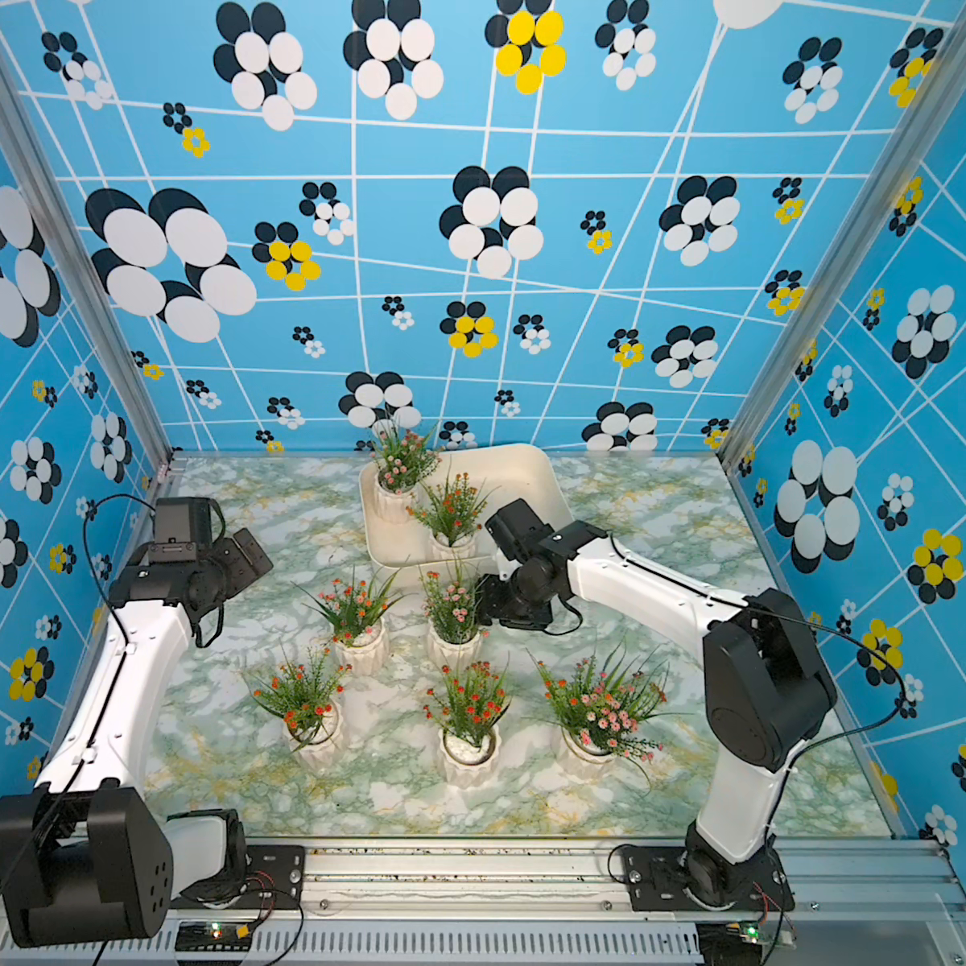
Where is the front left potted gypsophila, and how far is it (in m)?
(308, 697), 0.787 m
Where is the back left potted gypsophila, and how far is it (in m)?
(402, 460), 1.021 m
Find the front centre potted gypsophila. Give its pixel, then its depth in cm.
(466, 708), 73.7 cm
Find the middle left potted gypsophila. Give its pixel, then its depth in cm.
(356, 610), 85.1 cm
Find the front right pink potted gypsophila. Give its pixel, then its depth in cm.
(605, 712), 73.5 cm
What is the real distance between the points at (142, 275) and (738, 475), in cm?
119.9
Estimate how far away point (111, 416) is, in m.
1.08
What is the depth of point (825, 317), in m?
0.98
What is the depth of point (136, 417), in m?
1.17
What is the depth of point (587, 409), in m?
1.19
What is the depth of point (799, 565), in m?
1.06
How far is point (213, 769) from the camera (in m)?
0.84
